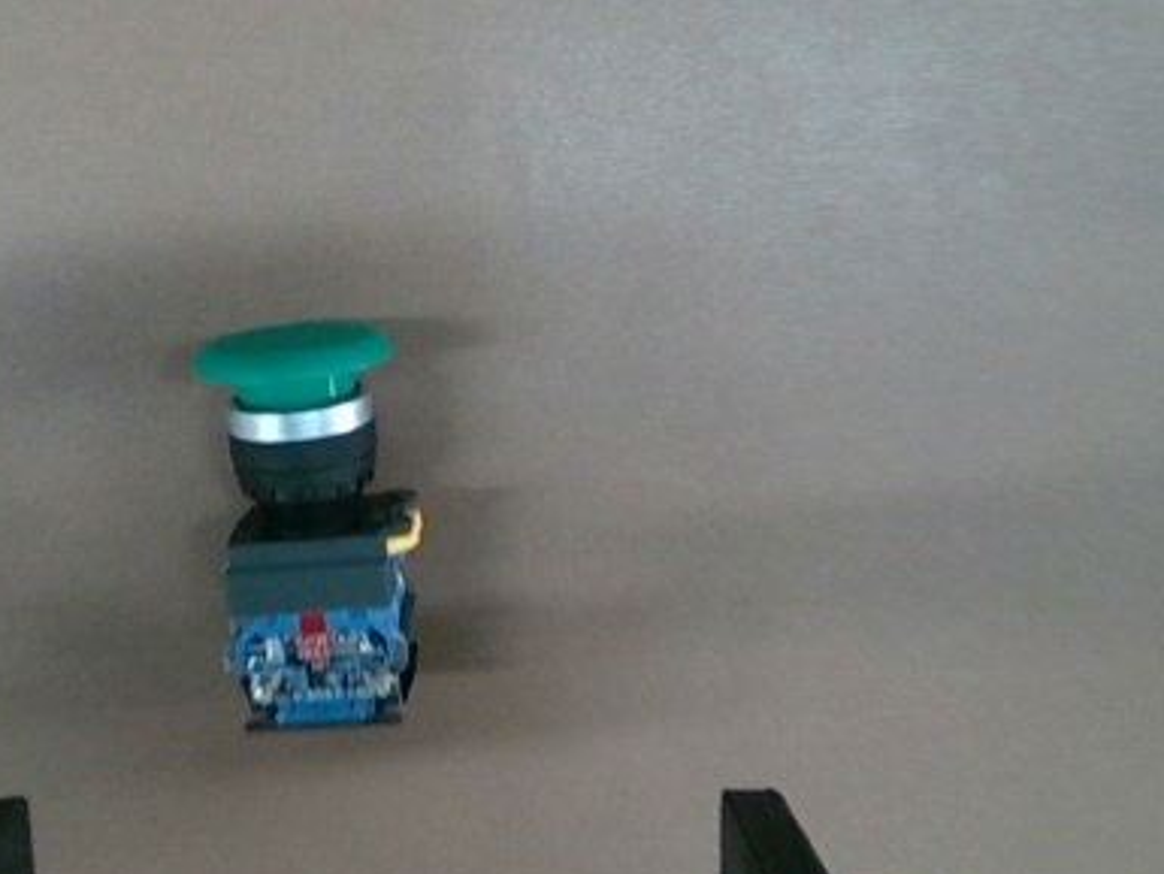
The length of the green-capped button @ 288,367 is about 3.6 cm.
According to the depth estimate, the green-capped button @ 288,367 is 22.4 cm from the camera.
